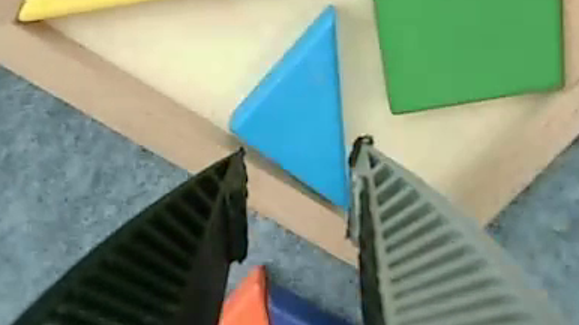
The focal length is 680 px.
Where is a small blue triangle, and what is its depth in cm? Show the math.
Position in the image: (299, 110)
Edges: (232, 117), (341, 109)
Span in the image = sqrt((341 - 232)**2 + (117 - 109)**2) = 109 px
True span ~ 2.4 cm
Distance from the camera = focal length * true span / span in the image = 680 * 2.4 / 109 = 15.0 cm
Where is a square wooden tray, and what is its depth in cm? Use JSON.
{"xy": [105, 90], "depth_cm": 14.4}
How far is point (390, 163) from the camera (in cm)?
11.9
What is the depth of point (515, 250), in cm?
16.8
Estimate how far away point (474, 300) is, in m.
0.086
